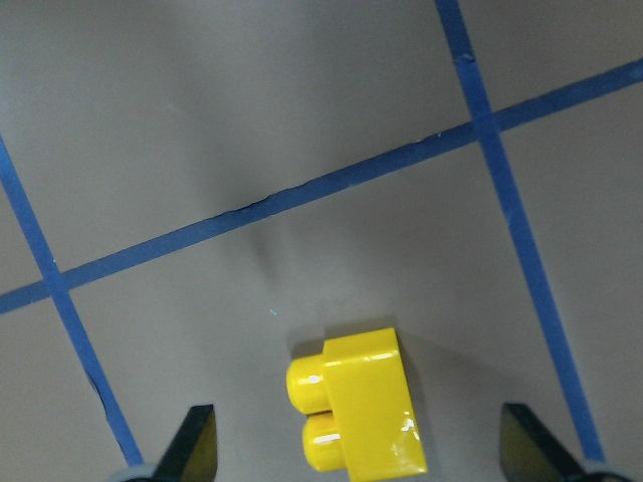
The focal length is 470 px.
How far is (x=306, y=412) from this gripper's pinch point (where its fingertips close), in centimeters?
7.6

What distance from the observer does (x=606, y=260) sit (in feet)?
0.73

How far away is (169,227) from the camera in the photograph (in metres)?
0.24

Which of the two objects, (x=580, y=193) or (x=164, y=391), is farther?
(x=164, y=391)

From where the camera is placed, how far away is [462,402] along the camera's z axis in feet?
0.79

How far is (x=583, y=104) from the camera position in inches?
8.40

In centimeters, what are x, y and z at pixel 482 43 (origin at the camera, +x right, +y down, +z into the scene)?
(7.2, -9.1, 21.2)

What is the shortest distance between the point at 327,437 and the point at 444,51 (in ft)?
0.62

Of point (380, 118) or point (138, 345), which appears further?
point (138, 345)

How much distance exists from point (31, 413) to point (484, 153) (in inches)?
10.98

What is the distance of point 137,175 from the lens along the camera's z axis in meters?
0.23

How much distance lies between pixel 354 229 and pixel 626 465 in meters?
0.19

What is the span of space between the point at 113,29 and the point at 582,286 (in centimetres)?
26.0

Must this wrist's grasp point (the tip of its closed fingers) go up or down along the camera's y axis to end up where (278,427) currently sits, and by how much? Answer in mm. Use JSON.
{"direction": "down", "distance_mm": 42}

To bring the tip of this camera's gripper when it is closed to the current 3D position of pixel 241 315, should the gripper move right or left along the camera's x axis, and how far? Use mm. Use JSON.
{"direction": "left", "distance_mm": 56}

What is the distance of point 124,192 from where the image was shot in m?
0.24

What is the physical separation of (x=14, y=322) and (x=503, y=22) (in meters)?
0.29

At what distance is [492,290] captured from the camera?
0.23m

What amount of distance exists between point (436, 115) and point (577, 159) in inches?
2.69

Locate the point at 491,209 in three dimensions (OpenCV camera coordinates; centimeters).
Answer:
(8.0, -1.6, 22.4)

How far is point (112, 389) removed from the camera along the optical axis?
25.4cm

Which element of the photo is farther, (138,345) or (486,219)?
(138,345)

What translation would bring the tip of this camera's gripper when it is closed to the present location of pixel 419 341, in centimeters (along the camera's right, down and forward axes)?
(3.6, -0.7, 7.7)

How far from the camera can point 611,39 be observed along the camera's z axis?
0.21 m

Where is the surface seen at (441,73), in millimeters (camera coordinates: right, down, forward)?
(54, -78, 215)
